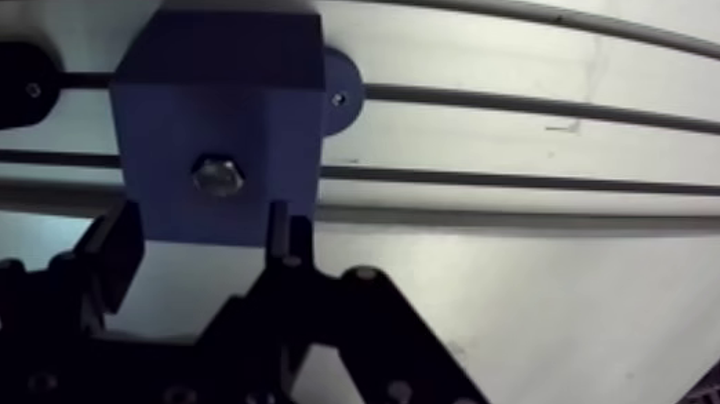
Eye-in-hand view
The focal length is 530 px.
Could you tell me the width of the dark blue block located at (218, 87) (cm)? Just the number.
Answer: 7.3
Need depth of the dark blue block located at (218, 87) from the camera. Use cm. Just the number.
Answer: 17.3
Find the true width of the silver bolt located at (218, 178). Use cm. Just the number.
Answer: 1.8
